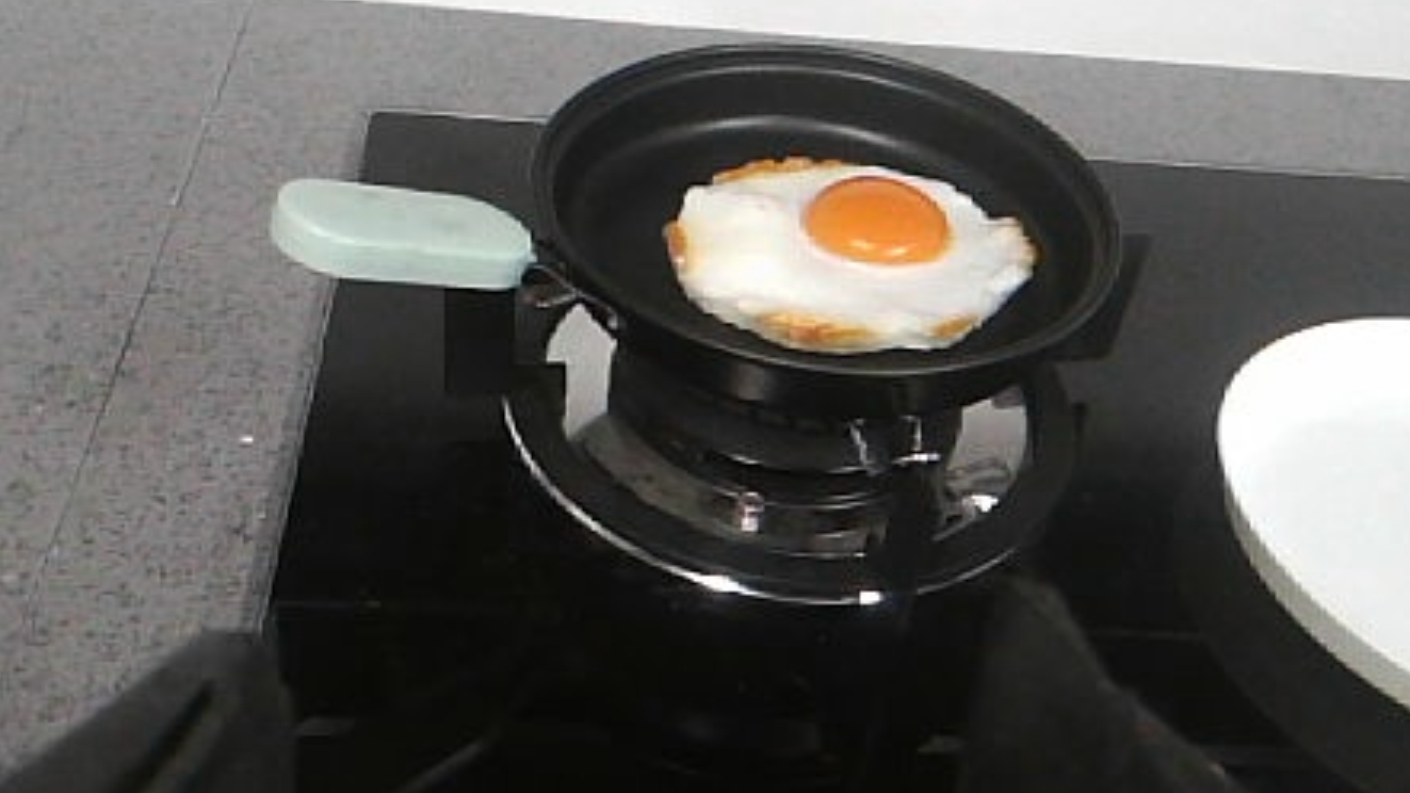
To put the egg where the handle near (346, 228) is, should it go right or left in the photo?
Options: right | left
left
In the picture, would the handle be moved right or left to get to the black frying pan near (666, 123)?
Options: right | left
right
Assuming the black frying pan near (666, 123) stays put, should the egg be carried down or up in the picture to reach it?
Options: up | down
up
